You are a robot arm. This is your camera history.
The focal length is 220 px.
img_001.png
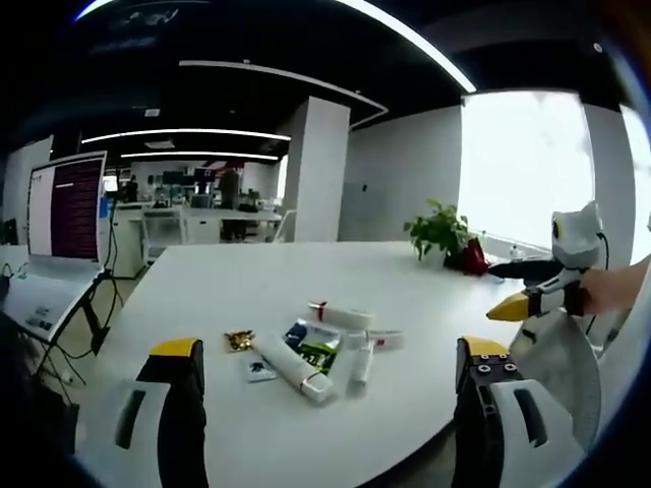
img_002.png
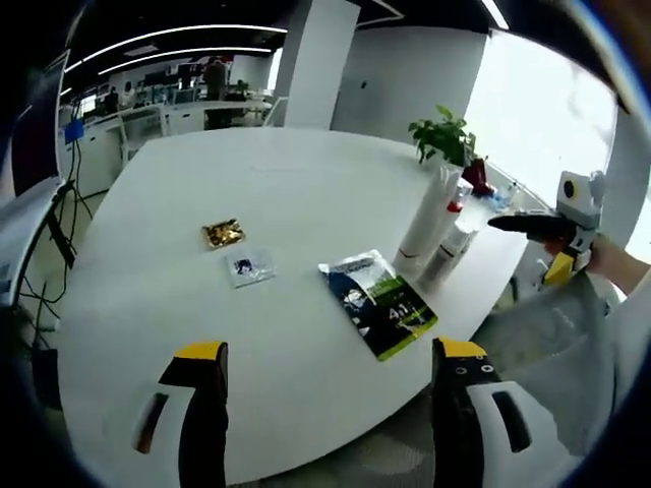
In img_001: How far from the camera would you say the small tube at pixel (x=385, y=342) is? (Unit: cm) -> 40.0
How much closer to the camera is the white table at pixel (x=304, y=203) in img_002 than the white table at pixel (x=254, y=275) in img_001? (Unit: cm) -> 28.6
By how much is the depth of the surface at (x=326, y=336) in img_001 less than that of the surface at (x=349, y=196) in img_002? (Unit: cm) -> 7.8
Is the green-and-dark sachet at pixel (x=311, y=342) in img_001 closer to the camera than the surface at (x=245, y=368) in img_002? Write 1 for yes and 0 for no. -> 0
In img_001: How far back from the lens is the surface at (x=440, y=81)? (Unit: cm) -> 199.6
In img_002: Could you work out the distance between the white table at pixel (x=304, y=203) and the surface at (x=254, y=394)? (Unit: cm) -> 36.2
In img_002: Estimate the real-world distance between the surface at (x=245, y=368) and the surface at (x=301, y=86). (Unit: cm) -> 300.0
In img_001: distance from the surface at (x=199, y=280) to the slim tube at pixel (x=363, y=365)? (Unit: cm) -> 57.8
